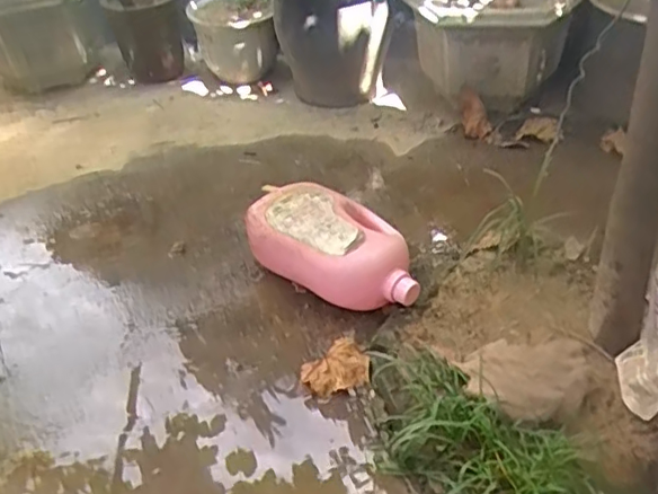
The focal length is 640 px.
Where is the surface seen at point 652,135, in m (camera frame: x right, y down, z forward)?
(0.405, -0.139, 0.800)

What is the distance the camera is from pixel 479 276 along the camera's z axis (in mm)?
1140

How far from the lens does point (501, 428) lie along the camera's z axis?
0.819m

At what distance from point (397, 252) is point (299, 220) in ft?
0.606

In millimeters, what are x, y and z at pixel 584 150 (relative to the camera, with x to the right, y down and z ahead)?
(622, -235, 1559)

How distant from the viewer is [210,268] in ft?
4.112

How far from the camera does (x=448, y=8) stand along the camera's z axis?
150.6 centimetres

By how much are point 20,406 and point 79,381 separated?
0.096m

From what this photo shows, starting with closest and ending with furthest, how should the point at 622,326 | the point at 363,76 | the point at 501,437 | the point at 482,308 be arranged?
the point at 501,437 → the point at 622,326 → the point at 482,308 → the point at 363,76

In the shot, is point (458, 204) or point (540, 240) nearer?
point (540, 240)

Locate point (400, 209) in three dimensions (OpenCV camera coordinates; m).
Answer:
(0.161, -0.085, 1.439)

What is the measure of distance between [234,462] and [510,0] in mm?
2012

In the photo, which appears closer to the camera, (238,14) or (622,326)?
(622,326)

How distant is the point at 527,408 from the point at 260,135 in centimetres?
117.0

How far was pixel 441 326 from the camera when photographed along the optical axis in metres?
1.061

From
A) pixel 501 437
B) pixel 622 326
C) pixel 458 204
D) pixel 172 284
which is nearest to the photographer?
pixel 501 437

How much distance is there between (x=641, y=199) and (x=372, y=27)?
1.016 metres

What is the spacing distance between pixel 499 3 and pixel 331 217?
75.2cm

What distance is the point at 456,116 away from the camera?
171.5 centimetres

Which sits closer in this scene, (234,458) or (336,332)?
(336,332)

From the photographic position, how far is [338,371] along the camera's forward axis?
1.006 metres

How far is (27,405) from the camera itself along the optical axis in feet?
3.374

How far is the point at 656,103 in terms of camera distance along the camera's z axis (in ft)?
2.564
